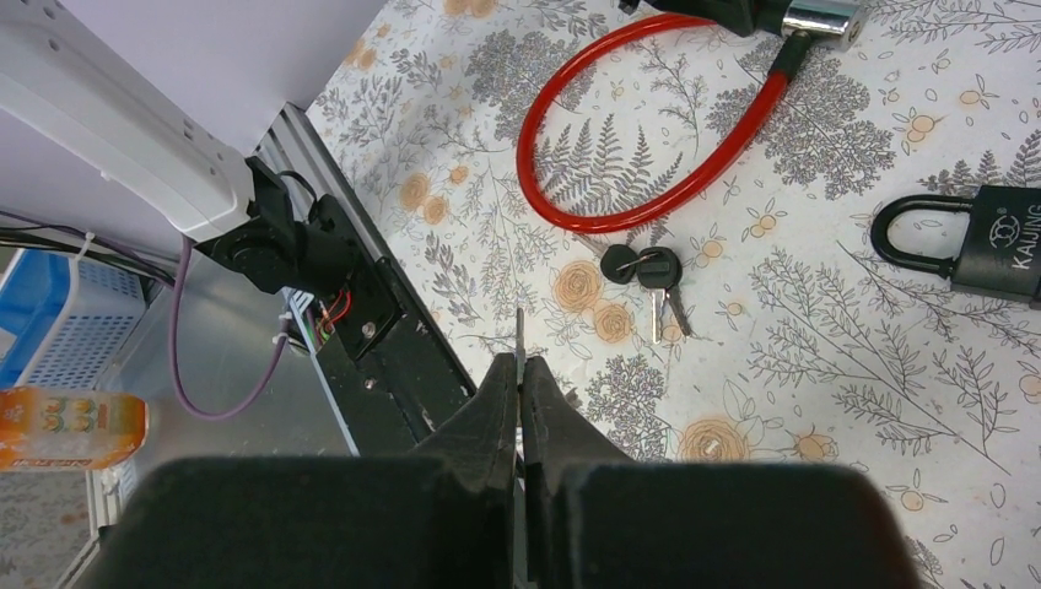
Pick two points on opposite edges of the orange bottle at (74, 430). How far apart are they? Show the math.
Real size: about 9.3 cm
Opposite edges: (74, 392), (74, 469)
Size in pixels = 469 - 392 = 77 px
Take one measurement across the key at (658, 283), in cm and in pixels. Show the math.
Real size: about 6.3 cm
Opposite edges: (658, 247), (658, 342)
Size in pixels = 342 - 247 = 95 px
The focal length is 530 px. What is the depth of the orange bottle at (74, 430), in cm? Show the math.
Distance = focal length * real size / size in pixels = 530 * 9.3 / 77 = 64.0 cm
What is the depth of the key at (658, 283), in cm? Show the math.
Distance = focal length * real size / size in pixels = 530 * 6.3 / 95 = 35.1 cm
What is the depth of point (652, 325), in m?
0.356
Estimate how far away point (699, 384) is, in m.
0.330
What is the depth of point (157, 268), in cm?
73.8
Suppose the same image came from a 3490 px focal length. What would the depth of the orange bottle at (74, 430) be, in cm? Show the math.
Distance = focal length * real size / size in pixels = 3490 * 9.3 / 77 = 421.5 cm
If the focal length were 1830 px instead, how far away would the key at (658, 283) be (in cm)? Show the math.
Distance = focal length * real size / size in pixels = 1830 * 6.3 / 95 = 121.4 cm
